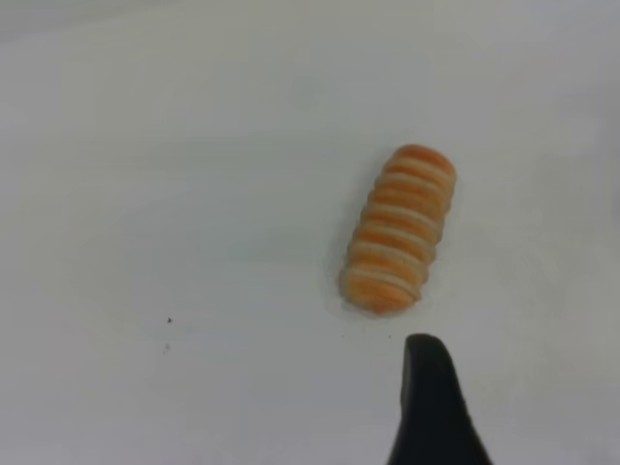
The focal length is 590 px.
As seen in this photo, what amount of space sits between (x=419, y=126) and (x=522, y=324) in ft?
0.626

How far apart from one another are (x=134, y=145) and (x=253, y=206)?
0.119 metres

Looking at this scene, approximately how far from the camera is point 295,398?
395mm

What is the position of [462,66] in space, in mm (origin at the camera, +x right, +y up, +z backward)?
(134, 159, -549)

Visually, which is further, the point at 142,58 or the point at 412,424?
the point at 142,58

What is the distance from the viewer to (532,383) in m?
0.404

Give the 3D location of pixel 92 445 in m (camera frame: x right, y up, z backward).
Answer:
(-0.141, -0.130, -0.379)

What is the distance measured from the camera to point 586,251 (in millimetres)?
454

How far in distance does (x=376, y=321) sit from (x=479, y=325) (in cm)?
7.3

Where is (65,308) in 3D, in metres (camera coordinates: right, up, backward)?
(-0.179, -0.049, -0.426)

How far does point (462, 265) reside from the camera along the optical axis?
44.8 centimetres

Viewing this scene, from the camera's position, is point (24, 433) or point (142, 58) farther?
point (142, 58)

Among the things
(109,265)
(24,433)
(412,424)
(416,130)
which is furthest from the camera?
(416,130)

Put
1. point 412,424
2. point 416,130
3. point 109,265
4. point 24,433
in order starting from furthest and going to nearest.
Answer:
point 416,130 > point 109,265 > point 24,433 > point 412,424

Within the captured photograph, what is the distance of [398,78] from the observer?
1.774 feet

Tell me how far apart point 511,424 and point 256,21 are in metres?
0.423

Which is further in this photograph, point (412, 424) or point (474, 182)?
point (474, 182)

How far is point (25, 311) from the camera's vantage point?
42.5cm

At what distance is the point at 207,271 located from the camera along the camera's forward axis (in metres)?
0.442

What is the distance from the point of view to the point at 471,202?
0.476 meters

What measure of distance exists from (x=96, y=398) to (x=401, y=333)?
21.0 centimetres

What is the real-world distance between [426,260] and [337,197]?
0.337 feet

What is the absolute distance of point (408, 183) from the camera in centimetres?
42.1
